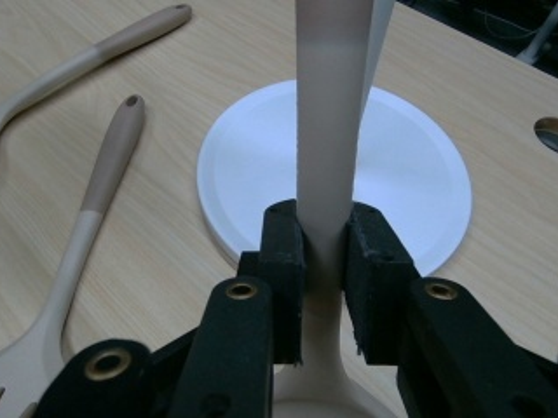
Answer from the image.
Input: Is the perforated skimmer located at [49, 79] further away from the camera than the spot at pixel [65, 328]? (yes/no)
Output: yes
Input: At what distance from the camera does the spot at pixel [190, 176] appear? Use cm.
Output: Its depth is about 29.2 centimetres.
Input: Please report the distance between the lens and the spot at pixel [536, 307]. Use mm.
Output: 245 millimetres.
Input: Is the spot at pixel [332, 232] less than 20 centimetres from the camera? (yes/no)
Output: yes
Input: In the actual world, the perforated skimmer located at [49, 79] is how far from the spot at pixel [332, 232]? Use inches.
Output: My estimate is 13.5 inches.
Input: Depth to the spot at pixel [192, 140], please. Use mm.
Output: It's 313 millimetres away.
